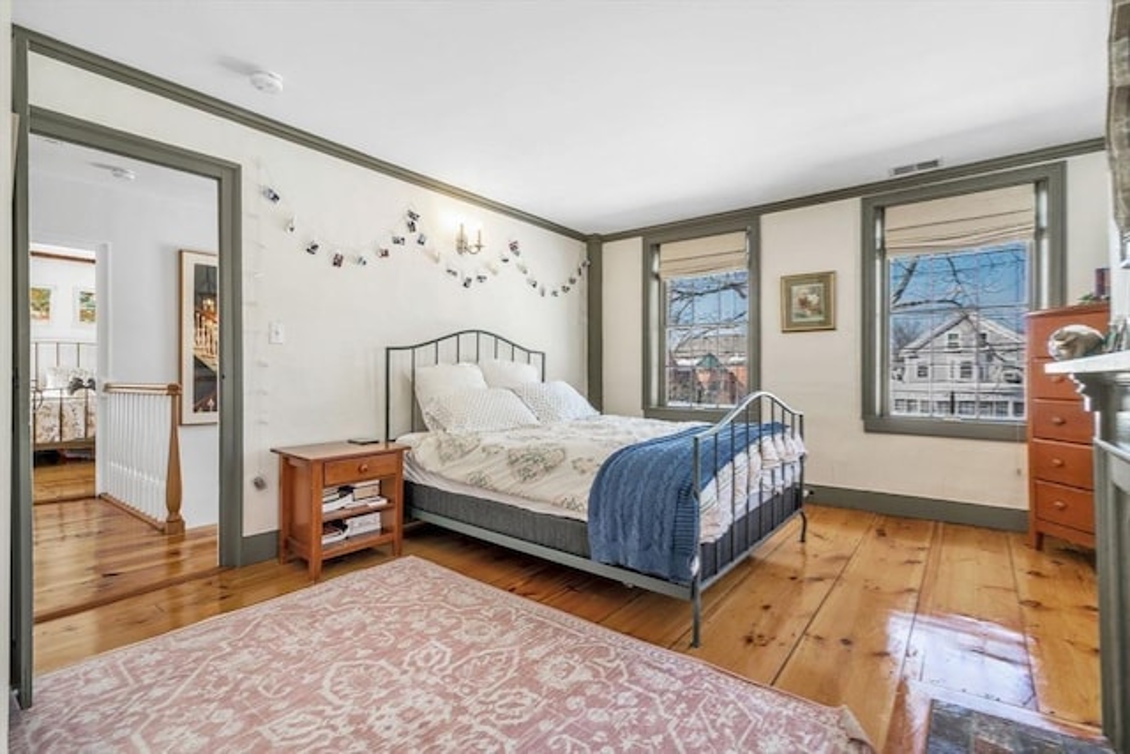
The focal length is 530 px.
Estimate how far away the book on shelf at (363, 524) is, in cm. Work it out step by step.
Opposite edges: (345, 528), (381, 520)
True span: about 20.1 cm
Apparent span = sqrt((381 - 345)^2 + (528 - 520)^2) = 37 px
Distance = focal length * true span / apparent span = 530 * 20.1 / 37 = 287.9 cm
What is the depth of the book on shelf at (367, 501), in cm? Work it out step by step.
Opposite edges: (348, 505), (387, 499)
True span: about 21.2 cm
Apparent span = sqrt((387 - 348)^2 + (505 - 499)^2) = 39 px
Distance = focal length * true span / apparent span = 530 * 21.2 / 39 = 288.1 cm
